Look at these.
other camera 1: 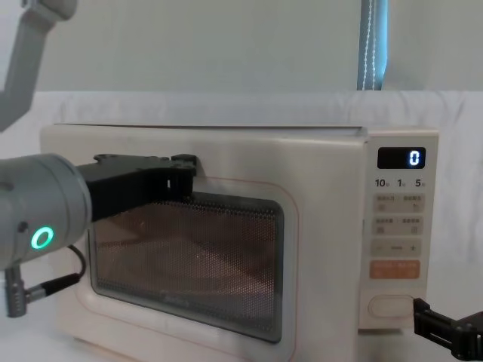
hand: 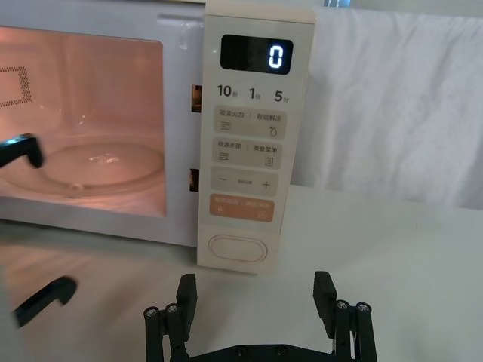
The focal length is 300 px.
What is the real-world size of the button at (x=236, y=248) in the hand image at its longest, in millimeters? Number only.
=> 58
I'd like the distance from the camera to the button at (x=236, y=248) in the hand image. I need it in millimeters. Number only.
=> 292
